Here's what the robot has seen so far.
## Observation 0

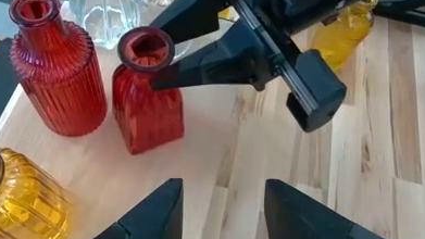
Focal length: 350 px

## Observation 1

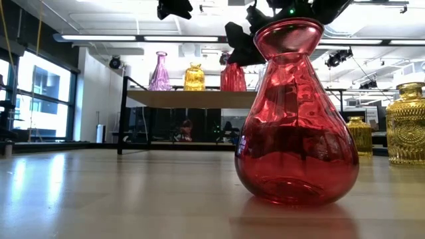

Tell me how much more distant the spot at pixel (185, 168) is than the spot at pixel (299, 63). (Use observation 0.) Approximately 10.3 cm.
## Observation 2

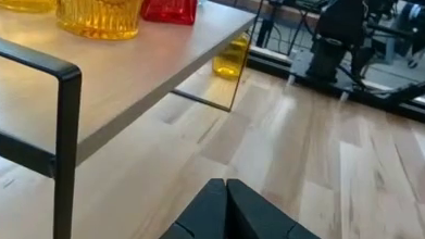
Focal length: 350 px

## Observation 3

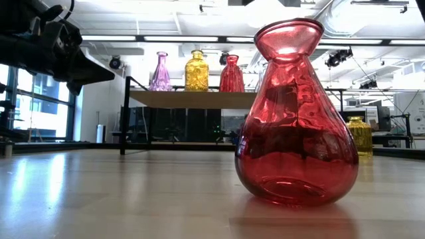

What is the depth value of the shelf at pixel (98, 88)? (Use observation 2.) Approximately 18.1 cm.
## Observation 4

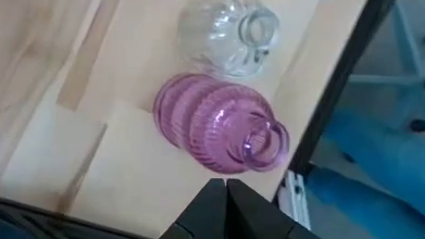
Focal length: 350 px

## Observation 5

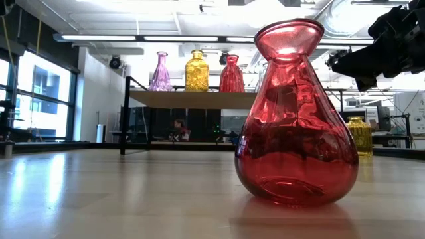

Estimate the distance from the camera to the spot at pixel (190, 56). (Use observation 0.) Approximately 23.6 cm.
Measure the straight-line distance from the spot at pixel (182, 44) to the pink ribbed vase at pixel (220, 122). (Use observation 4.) Approximately 10.9 cm.
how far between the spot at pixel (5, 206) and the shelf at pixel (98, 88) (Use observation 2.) Approximately 17.2 cm.
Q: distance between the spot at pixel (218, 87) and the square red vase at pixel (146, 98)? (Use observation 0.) Approximately 11.7 cm.
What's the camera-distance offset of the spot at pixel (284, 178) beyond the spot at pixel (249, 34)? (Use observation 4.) Approximately 12.6 cm.
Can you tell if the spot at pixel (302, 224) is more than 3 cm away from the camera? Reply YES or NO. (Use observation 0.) YES.
